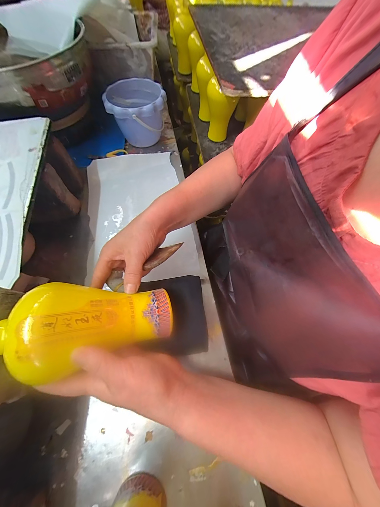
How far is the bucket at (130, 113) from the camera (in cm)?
50.9
